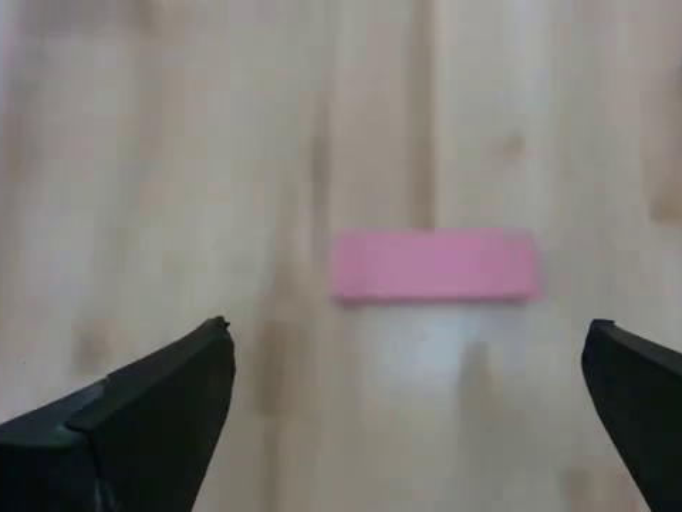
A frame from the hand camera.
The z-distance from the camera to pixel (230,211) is 7 inches.
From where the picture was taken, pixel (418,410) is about 6 inches away.
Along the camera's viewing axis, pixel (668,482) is 3 inches out.
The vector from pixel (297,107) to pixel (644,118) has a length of 6 inches.
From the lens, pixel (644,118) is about 7 inches away.
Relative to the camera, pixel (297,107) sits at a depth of 8 inches.
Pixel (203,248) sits 7 inches from the camera.
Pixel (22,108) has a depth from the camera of 8 inches.
